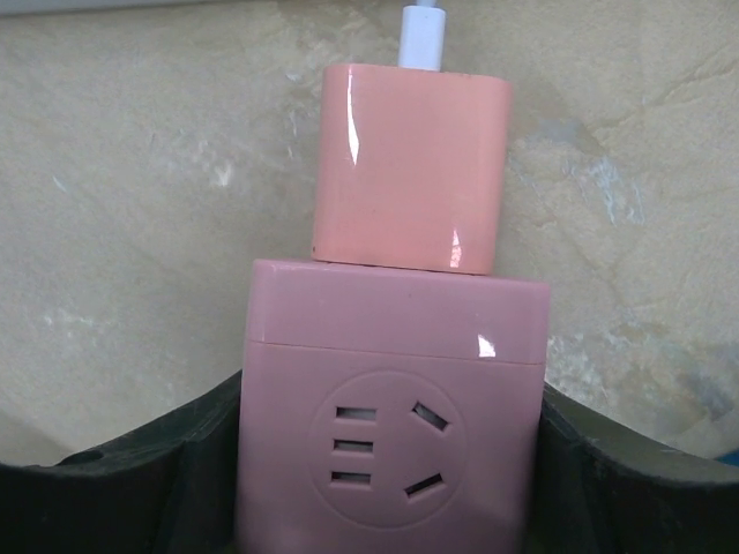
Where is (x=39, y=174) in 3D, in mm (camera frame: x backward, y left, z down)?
(-153, 98, -30)

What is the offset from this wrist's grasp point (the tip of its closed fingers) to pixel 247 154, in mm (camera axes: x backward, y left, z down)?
(-5, 42, -65)

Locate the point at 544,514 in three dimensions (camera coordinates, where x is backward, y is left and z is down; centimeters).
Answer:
(-9.5, -3.4, 4.6)

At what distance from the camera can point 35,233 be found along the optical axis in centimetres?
15.4

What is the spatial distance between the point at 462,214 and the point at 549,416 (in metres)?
0.044

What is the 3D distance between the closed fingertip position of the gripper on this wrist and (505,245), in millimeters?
53

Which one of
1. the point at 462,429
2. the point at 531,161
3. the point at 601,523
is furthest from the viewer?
the point at 531,161

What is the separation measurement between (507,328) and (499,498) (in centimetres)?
3.3

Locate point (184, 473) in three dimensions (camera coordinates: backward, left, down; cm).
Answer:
(-7.7, 2.8, 3.0)

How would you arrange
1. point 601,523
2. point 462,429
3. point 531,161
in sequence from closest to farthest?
point 601,523 → point 462,429 → point 531,161

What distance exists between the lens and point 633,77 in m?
0.150

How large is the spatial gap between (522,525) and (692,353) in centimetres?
9.7

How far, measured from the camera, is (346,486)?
0.312ft

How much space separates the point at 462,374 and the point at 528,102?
96mm

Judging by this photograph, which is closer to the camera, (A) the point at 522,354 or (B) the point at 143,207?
(A) the point at 522,354

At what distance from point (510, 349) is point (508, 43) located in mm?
102

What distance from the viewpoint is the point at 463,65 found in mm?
150

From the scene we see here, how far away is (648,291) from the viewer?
0.503 feet

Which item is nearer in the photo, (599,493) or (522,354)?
(599,493)

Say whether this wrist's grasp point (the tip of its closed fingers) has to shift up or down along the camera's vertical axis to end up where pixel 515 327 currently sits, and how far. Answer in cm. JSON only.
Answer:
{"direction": "up", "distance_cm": 1.9}

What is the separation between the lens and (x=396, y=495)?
9.4 cm

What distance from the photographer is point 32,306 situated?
155mm

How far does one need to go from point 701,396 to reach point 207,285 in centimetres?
16.0

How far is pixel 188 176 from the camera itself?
0.502ft

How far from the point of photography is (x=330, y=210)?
0.354 feet

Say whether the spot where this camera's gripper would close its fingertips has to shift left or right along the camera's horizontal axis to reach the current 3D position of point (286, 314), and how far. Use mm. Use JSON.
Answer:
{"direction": "left", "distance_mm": 21}

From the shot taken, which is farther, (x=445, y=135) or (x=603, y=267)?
(x=603, y=267)
